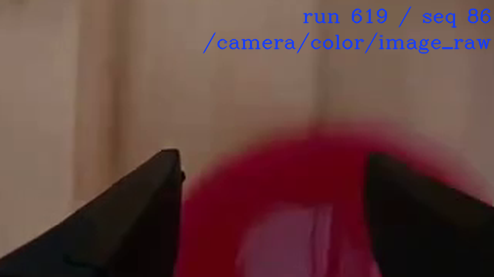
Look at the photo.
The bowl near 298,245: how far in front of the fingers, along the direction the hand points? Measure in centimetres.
5.9
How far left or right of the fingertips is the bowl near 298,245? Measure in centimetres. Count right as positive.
+1.2
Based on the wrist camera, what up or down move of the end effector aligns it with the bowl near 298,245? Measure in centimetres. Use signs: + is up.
-6.4
